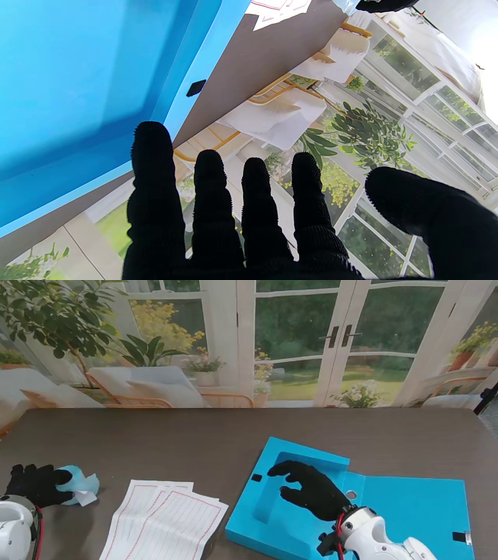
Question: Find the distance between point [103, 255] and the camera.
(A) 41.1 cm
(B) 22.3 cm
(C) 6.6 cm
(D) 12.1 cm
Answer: A

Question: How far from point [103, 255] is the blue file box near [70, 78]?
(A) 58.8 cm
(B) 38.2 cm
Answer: B

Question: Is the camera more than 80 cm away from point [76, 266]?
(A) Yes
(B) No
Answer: B

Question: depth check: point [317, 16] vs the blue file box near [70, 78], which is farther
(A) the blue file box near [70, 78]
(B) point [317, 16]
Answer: B

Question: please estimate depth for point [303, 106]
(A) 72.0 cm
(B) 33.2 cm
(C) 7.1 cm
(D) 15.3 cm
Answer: A

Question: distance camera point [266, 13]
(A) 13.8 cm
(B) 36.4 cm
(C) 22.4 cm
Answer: B

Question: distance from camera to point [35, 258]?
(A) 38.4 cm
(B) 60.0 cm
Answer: A

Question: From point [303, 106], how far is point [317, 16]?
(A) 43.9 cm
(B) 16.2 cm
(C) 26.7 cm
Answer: C

